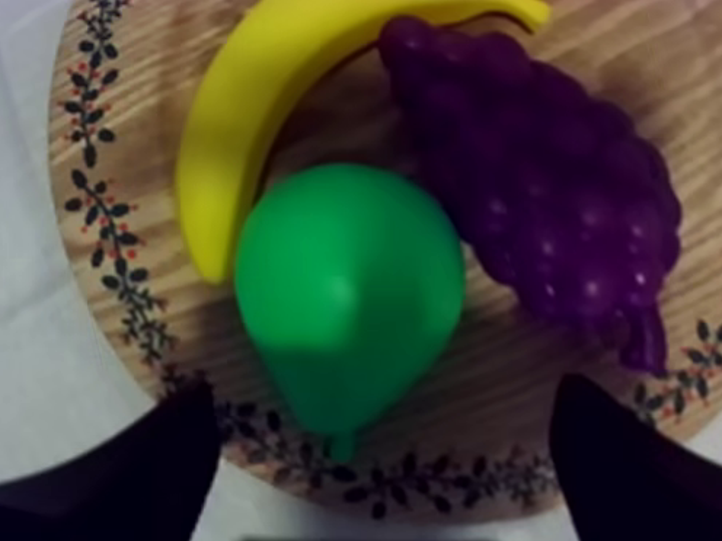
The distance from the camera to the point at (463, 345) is 7.3 inches.
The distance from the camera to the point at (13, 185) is 7.9 inches.
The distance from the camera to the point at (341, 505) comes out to 7.2 inches.
